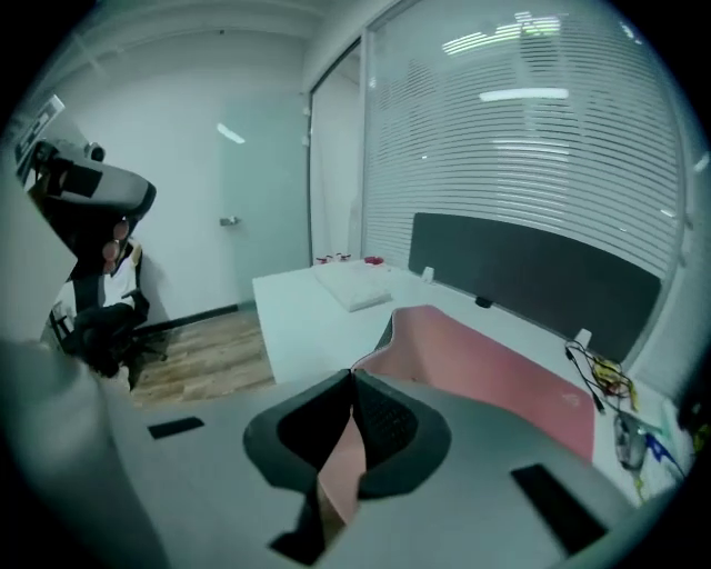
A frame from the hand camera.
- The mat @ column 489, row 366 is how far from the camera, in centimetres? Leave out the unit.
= 23.5
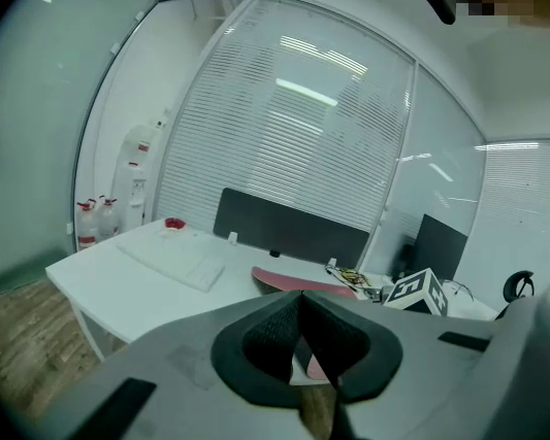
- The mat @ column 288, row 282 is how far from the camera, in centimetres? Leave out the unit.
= 55.4
